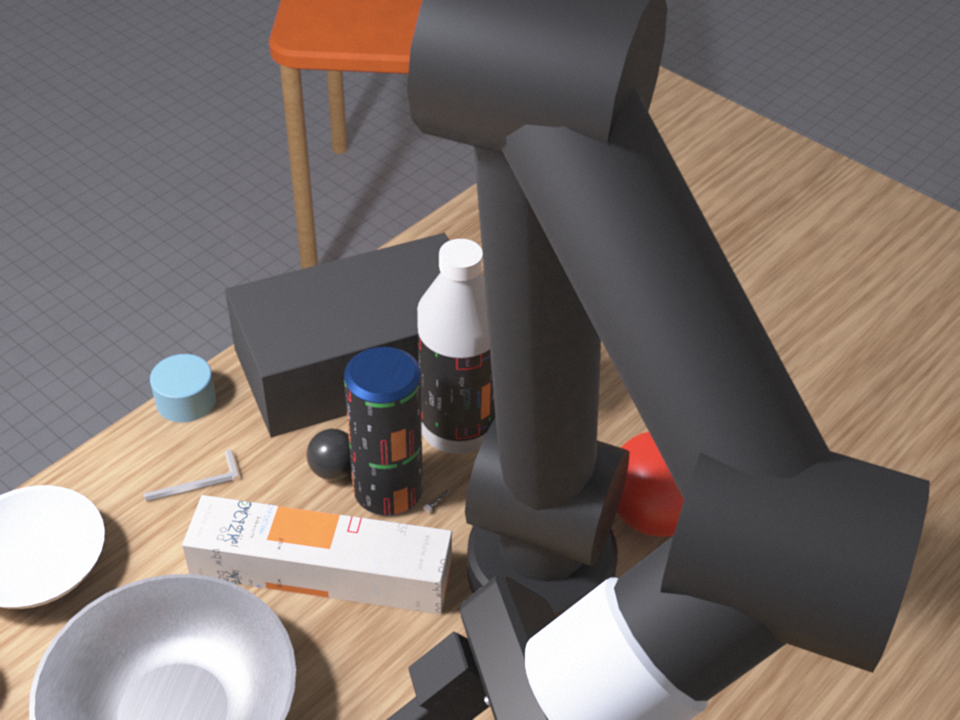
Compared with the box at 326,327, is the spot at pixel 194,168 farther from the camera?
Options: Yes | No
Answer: Yes
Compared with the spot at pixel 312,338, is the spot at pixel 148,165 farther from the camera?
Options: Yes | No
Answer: Yes
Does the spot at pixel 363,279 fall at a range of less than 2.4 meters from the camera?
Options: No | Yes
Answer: Yes
